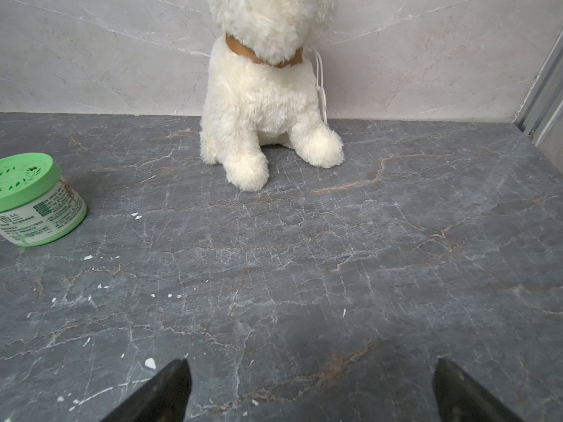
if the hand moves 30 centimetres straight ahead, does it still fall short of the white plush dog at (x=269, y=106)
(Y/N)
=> N
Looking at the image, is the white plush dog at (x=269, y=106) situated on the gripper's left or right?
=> left
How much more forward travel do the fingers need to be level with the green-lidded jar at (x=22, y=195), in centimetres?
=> 12.7
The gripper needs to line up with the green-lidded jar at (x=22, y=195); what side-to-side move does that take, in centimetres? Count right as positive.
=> -23.7
